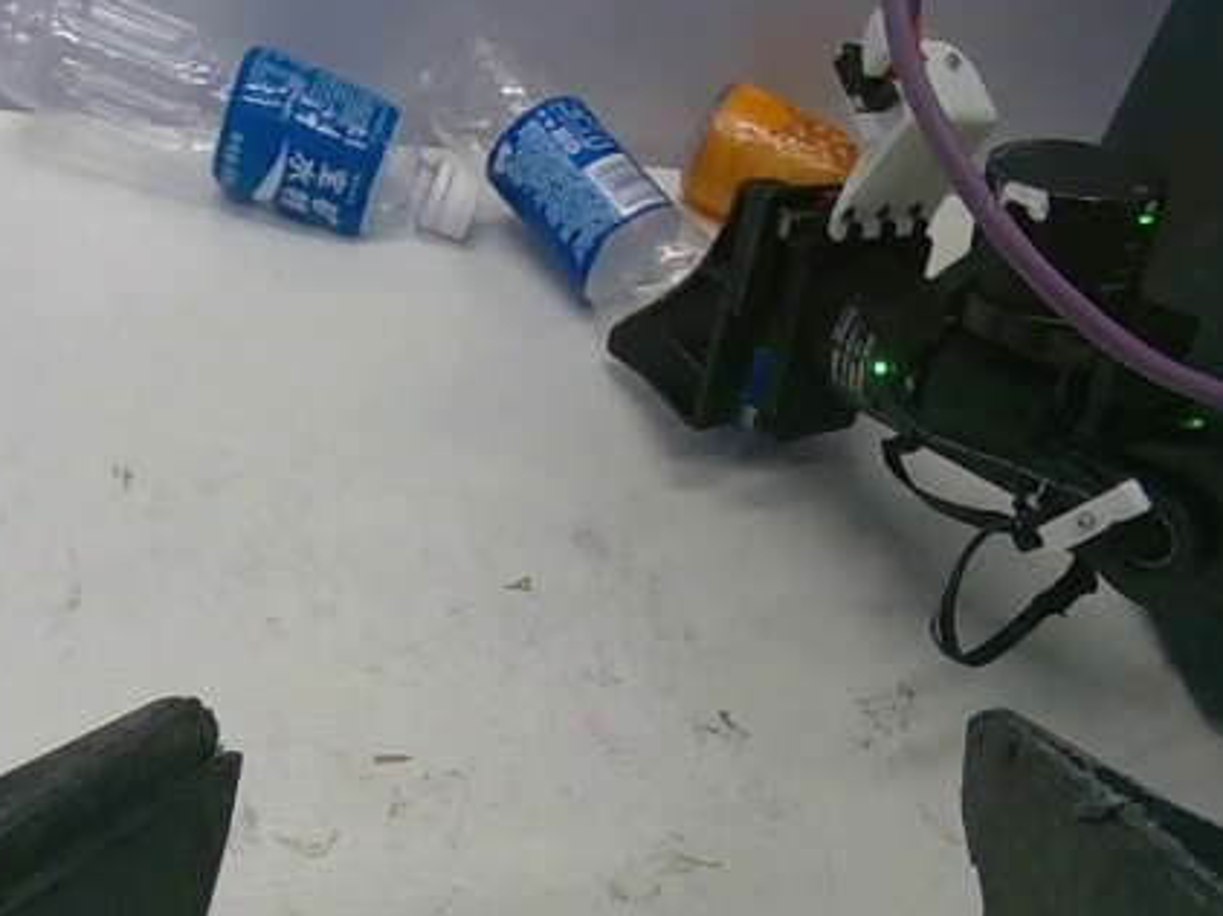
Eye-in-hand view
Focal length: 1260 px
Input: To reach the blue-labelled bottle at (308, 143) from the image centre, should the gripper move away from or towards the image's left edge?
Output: Towards
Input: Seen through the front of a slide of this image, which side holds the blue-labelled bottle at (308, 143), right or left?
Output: Left
